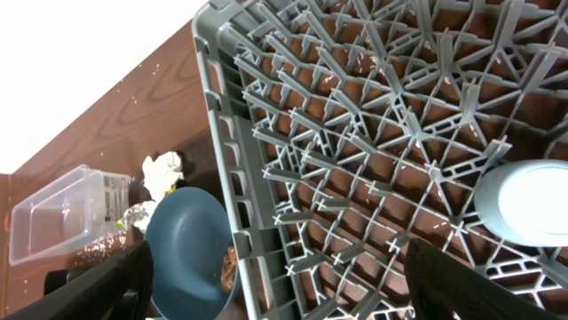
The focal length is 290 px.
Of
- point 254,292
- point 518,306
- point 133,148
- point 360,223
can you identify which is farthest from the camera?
point 133,148

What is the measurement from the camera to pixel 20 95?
646 mm

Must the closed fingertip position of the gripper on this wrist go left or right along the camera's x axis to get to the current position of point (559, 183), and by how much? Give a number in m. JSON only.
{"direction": "right", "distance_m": 0.181}

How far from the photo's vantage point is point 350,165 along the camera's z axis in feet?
1.18

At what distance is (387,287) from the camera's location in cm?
31.8

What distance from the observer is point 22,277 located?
2.599 feet

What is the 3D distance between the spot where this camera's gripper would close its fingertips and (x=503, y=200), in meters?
0.19

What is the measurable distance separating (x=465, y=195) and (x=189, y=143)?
0.43 m

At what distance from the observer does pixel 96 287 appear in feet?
0.24

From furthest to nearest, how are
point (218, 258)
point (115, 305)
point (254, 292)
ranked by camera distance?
point (218, 258) > point (254, 292) > point (115, 305)

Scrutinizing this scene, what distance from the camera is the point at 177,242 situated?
0.50 meters

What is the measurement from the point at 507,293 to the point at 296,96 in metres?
0.37

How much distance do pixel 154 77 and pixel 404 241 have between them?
0.57 metres

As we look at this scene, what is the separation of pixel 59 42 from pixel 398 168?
2.122 feet

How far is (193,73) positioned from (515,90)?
49.0 centimetres

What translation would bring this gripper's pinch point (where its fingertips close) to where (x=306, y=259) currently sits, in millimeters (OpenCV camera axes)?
(30, 81, 239)

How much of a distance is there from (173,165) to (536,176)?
0.48 metres

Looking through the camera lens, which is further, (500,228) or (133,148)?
(133,148)

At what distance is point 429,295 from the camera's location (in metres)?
0.09

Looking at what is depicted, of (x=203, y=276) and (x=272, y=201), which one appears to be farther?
(x=203, y=276)

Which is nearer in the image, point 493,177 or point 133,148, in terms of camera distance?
point 493,177

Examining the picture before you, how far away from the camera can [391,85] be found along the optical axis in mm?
323

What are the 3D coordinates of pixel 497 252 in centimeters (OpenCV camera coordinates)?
(20.2, 8.8, 26.6)

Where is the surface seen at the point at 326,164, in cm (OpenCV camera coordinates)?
(5.5, 0.7, 35.6)

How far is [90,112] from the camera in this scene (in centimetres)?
73.4

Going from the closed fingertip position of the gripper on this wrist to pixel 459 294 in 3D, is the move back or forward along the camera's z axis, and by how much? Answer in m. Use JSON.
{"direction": "back", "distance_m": 0.019}

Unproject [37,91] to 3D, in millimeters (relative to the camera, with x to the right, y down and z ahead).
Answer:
(-551, -152, 645)
